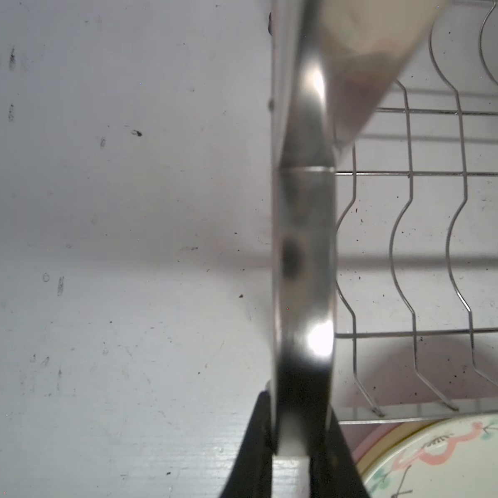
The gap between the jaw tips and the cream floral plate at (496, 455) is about 6 in.
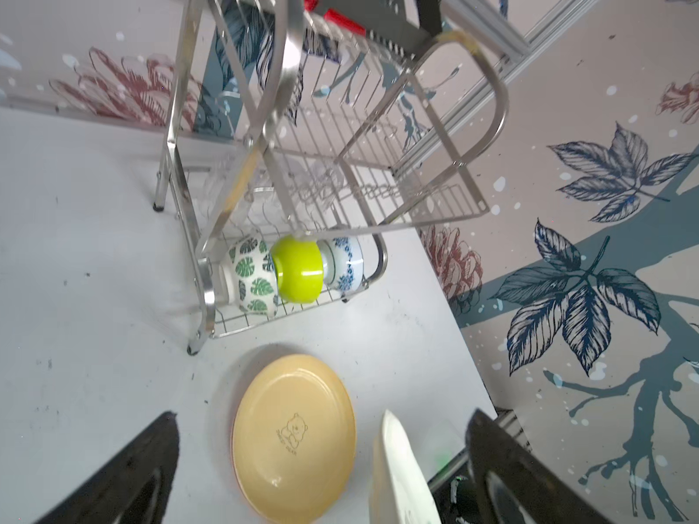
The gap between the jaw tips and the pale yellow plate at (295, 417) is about 16 in.
